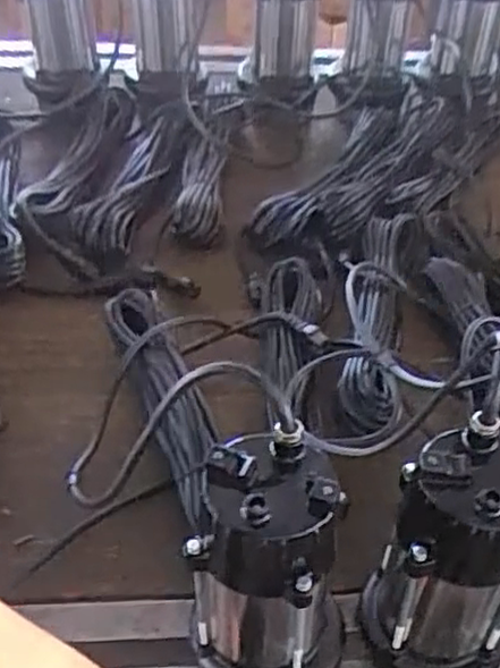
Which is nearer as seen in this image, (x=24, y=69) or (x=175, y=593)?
(x=175, y=593)

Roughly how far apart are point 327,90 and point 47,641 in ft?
3.03

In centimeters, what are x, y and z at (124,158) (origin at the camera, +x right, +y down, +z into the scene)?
(-16.4, -22.5, 110.1)

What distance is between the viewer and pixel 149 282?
927 millimetres

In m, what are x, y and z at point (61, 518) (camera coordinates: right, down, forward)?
(-0.169, 0.165, 0.693)

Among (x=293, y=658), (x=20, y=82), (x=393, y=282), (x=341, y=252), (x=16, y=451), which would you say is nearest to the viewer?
(x=293, y=658)

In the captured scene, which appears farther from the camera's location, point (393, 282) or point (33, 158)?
point (33, 158)

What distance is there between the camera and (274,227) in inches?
38.04

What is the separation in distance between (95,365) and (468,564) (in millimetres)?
470

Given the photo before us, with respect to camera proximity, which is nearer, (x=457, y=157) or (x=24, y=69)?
(x=457, y=157)

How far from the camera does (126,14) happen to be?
1.19 m

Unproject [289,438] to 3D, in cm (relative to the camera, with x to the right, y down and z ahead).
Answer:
(2.5, 6.5, 48.2)

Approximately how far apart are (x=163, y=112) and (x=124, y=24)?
190mm

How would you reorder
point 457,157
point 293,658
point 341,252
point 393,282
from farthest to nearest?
1. point 457,157
2. point 341,252
3. point 393,282
4. point 293,658

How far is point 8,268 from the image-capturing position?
92.9 centimetres

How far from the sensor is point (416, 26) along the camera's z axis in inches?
45.08

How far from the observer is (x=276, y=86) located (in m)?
1.21

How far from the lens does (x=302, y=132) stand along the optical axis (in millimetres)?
1158

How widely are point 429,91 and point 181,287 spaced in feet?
1.80

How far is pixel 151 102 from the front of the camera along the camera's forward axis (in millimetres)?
1166

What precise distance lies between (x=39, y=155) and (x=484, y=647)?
88.2 cm

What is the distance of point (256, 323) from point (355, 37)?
1.558ft

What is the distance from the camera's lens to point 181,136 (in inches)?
42.33
